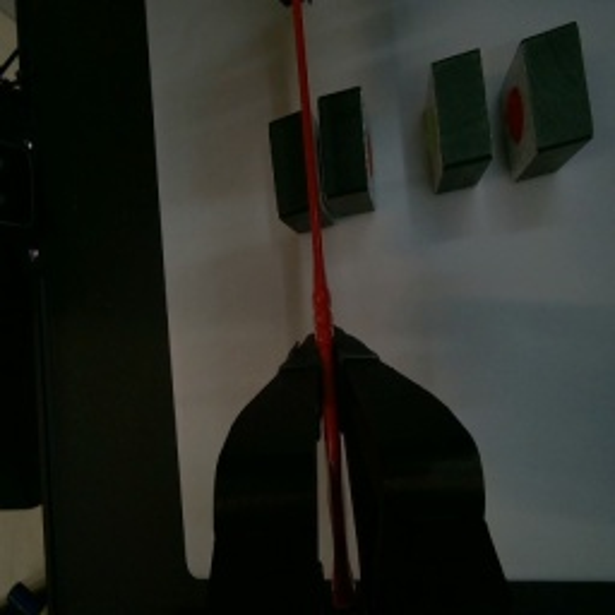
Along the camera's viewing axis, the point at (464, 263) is 20.0 cm out.
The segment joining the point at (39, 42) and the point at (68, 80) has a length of 3.8 cm.
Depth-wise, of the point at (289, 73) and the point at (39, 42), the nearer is the point at (289, 73).
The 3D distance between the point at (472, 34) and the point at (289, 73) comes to 10.5 cm.
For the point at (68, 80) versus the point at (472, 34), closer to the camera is the point at (472, 34).
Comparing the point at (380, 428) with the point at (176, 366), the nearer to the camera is the point at (380, 428).
